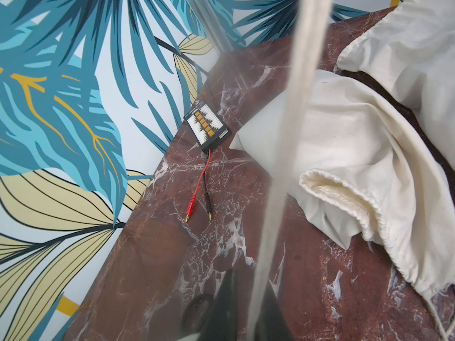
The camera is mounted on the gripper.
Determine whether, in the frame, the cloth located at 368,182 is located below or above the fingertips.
Above.
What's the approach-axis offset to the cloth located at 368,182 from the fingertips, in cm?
Approximately 7.8 cm.
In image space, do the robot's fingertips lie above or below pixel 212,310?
Above.
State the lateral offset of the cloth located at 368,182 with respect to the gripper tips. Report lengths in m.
Right: 0.104 m.
